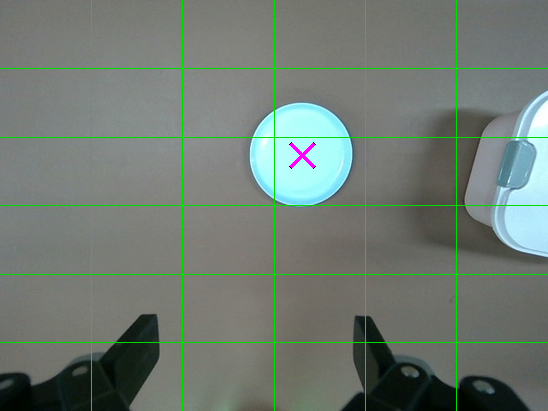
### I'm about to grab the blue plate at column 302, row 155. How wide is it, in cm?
roughly 19 cm

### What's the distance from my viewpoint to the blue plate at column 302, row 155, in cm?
roughly 61 cm

